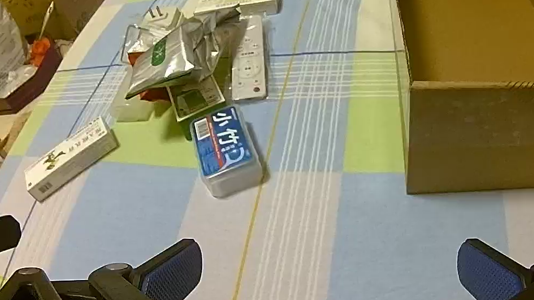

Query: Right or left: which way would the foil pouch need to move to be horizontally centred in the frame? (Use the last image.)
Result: Right.
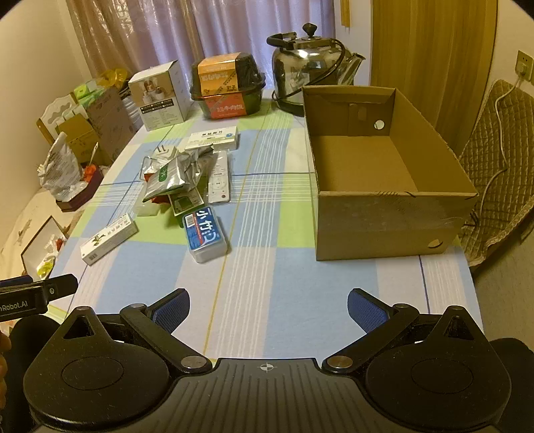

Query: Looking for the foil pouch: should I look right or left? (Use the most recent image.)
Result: Left.
